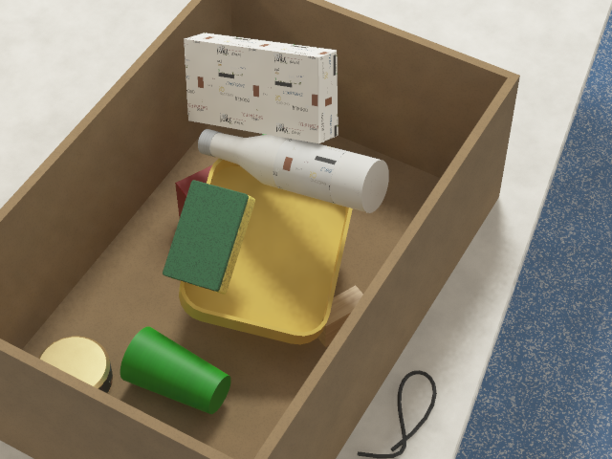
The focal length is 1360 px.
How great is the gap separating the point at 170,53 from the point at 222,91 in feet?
0.364

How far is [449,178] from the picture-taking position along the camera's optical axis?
1.474 m

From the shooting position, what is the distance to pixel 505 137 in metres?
1.633

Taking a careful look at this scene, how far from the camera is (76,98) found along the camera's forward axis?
1.853 m

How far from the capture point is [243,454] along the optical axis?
4.951 feet

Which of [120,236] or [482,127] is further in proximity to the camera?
[120,236]

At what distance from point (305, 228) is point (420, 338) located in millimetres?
188

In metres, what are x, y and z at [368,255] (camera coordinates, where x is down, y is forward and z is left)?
(0.033, 1.681, -0.077)

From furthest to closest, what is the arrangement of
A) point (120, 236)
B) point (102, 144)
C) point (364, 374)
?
1. point (120, 236)
2. point (102, 144)
3. point (364, 374)

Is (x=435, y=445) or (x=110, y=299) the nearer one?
(x=435, y=445)

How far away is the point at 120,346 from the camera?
1.598 meters

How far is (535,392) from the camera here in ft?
8.051

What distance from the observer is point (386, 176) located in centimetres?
150.9

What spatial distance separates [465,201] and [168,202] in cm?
39.3

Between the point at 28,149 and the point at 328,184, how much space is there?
50.1 centimetres

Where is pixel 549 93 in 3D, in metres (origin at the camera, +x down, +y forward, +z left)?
(-0.186, 1.858, -0.333)

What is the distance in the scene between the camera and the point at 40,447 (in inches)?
57.97
